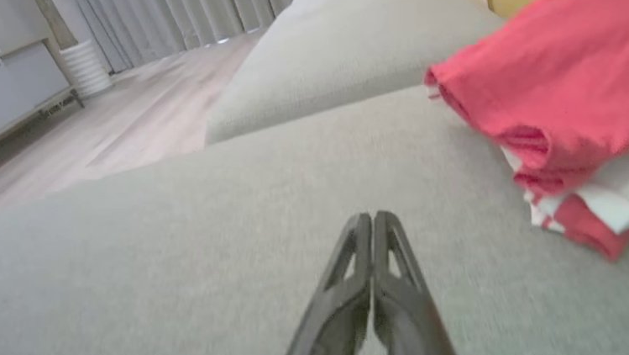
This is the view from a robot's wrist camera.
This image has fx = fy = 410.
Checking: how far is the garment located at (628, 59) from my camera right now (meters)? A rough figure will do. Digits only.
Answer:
0.19
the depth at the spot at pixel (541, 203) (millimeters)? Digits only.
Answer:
192
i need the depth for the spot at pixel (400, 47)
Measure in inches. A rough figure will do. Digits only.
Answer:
26
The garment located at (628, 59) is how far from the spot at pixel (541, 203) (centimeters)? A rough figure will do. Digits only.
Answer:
8
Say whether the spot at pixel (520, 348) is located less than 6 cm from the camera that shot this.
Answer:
no
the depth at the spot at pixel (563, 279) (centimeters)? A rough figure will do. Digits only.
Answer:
17
